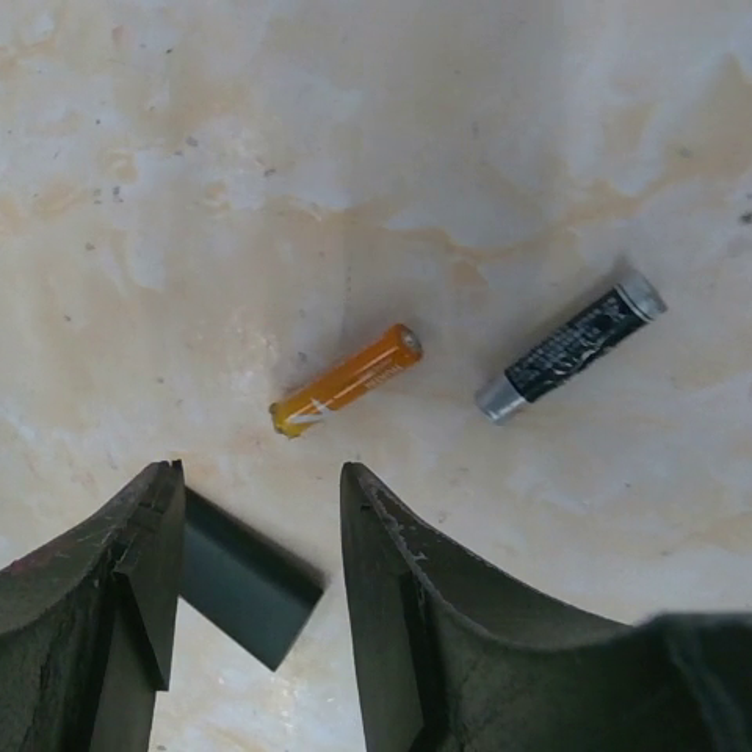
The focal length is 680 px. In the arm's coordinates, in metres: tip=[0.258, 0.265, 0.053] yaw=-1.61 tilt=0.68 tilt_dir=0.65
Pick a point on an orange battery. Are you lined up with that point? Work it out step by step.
Orange battery: pixel (394, 353)
Where the gripper would land if lowered straight down: (310, 425)
Error right in the picture ≈ 0.020 m
Error up in the picture ≈ 0.023 m
Picture right, in the arm's axes = (cos(yaw), sin(yaw)) = (cos(-1.61), sin(-1.61)) = (-0.039, -0.999)
Picture up, in the arm's axes = (-sin(yaw), cos(yaw)) = (0.999, -0.039)
Move = error right × picture right + error up × picture up = 0.020 × (-0.039, -0.999) + 0.023 × (0.999, -0.039) = (0.022, -0.021) m
Goal = tip + move = (0.258, 0.265) + (0.022, -0.021) = (0.280, 0.244) m
Distance to move = √(0.022² + (-0.021)²) = 0.030 m
Lined up (within 0.02 m)? 0.030 ≥ 0.02, so no
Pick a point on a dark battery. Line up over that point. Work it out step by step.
Dark battery: pixel (582, 340)
Where the gripper would land if lowered straight down: (310, 425)
Error right in the picture ≈ 0.059 m
Error up in the picture ≈ 0.031 m
Picture right, in the arm's axes = (cos(yaw), sin(yaw)) = (cos(-1.61), sin(-1.61)) = (-0.039, -0.999)
Picture up, in the arm's axes = (-sin(yaw), cos(yaw)) = (0.999, -0.039)
Move = error right × picture right + error up × picture up = 0.059 × (-0.039, -0.999) + 0.031 × (0.999, -0.039) = (0.029, -0.060) m
Goal = tip + move = (0.258, 0.265) + (0.029, -0.060) = (0.287, 0.205) m
Distance to move = √(0.029² + (-0.060)²) = 0.067 m
Lined up to begin with (within 0.02 m)? 0.067 ≥ 0.02, so no
